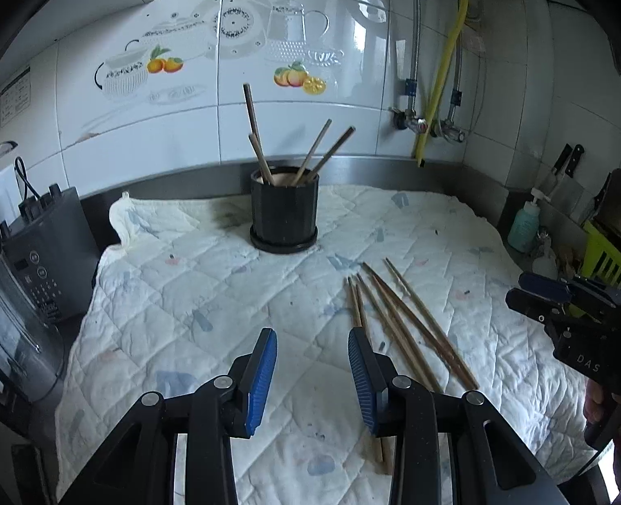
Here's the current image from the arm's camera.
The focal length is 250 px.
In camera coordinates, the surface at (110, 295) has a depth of 283 mm.
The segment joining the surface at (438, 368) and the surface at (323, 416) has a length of 136 mm.
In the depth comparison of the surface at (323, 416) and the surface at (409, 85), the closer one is the surface at (323, 416).
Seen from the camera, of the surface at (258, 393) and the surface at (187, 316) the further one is the surface at (187, 316).
